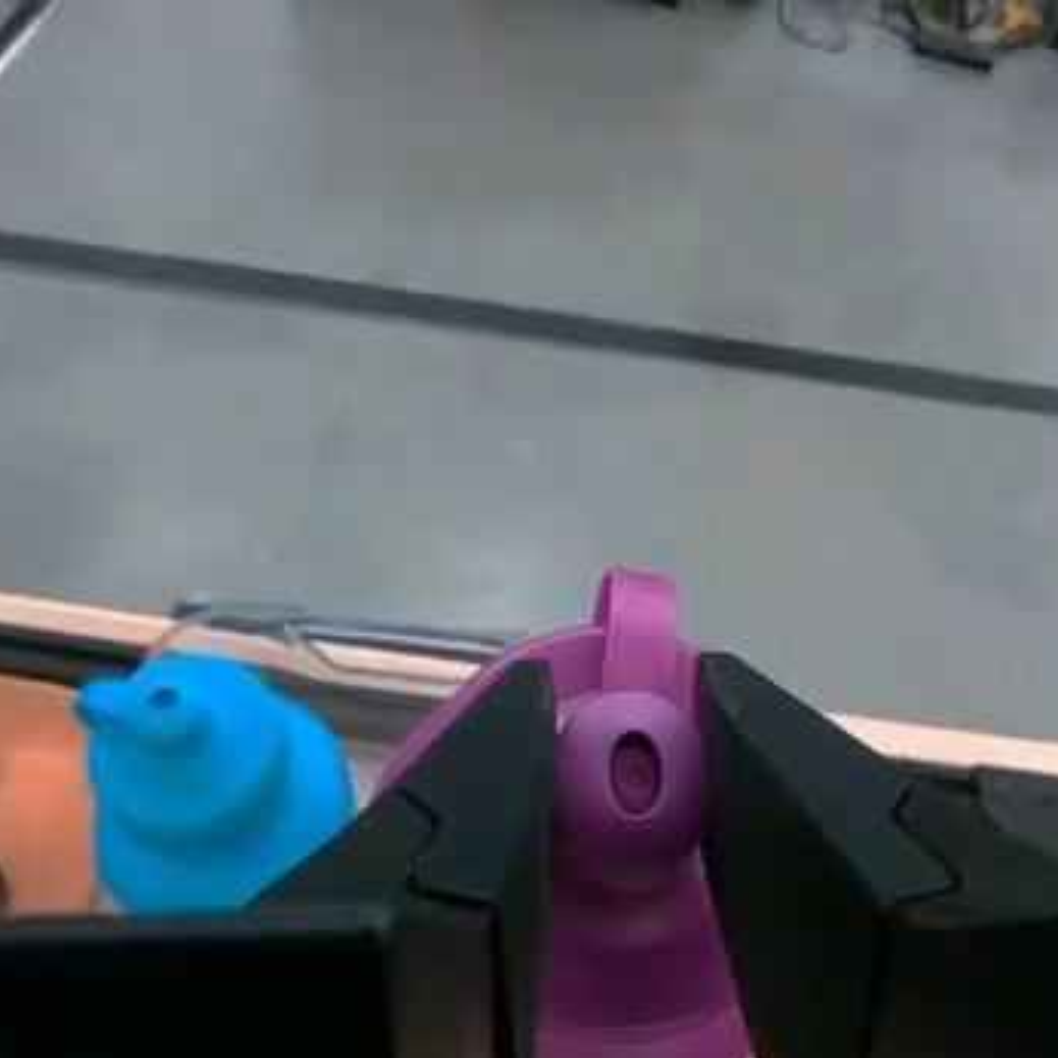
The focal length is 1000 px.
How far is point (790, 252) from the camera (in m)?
1.906
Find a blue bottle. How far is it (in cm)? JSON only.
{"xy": [224, 799], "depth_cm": 23.4}
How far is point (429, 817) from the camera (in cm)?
6.9
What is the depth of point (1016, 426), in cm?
170.5
